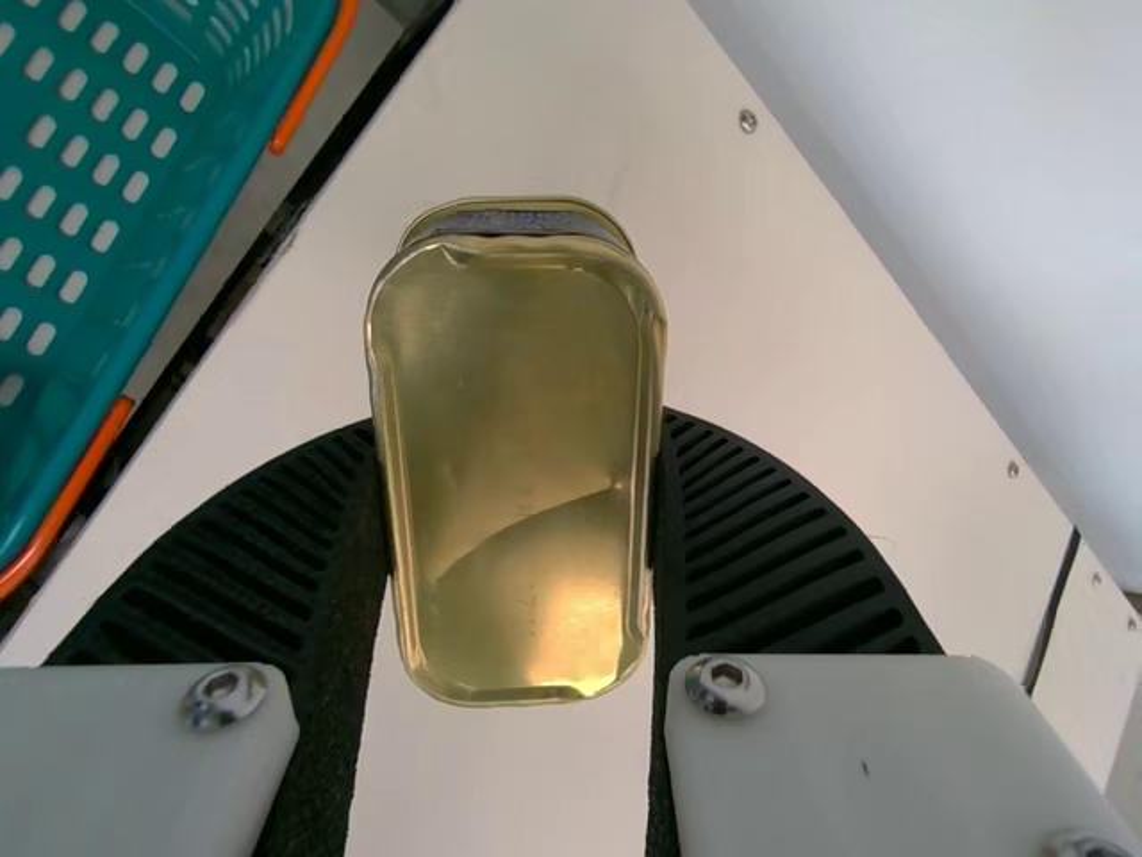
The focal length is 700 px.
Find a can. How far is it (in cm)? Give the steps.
Location: (518, 320)
Endpoints: (379, 451), (655, 451)
Span in the image = 655 − 379 = 276 px
Physical span ≈ 4.5 cm
Depth = focal length × physical span / span in the image = 700 × 4.5 / 276 = 11.4 cm
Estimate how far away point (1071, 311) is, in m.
0.532
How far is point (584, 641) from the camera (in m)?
0.126
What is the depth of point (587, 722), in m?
0.392
